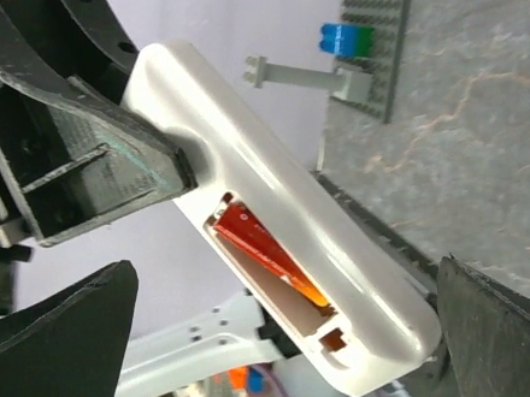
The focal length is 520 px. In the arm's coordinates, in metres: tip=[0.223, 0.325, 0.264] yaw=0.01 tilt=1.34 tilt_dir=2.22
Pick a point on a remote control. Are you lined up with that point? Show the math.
Remote control: pixel (299, 224)
Spot straight below the gripper: (320, 270)
Error right in the image ≈ -0.003 m
Error up in the image ≈ 0.014 m
Image right, in the arm's axes = (cos(yaw), sin(yaw)) = (cos(0.01), sin(0.01)) = (1.000, 0.010)
Image up, in the arm's axes = (-sin(yaw), cos(yaw)) = (-0.010, 1.000)
Move = error right * image right + error up * image up = -0.003 * (1.000, 0.010) + 0.014 * (-0.010, 1.000) = (-0.003, 0.014) m
New position = tip + move = (0.223, 0.325) + (-0.003, 0.014) = (0.220, 0.339) m
Length of the move = sqrt((-0.003)^2 + 0.014^2) = 0.014 m
Lined up (within 0.02 m)? 0.014 < 0.02, so yes
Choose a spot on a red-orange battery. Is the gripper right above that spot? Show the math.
Red-orange battery: pixel (269, 250)
Spot straight below the gripper: (320, 270)
Error right in the image ≈ -0.012 m
Error up in the image ≈ 0.005 m
Image right, in the arm's axes = (cos(yaw), sin(yaw)) = (cos(0.01), sin(0.01)) = (1.000, 0.010)
Image up, in the arm's axes = (-sin(yaw), cos(yaw)) = (-0.010, 1.000)
Move = error right * image right + error up * image up = -0.012 * (1.000, 0.010) + 0.005 * (-0.010, 1.000) = (-0.012, 0.005) m
New position = tip + move = (0.223, 0.325) + (-0.012, 0.005) = (0.211, 0.330) m
Length of the move = sqrt((-0.012)^2 + 0.005^2) = 0.013 m
Lined up (within 0.02 m)? 0.013 < 0.02, so yes
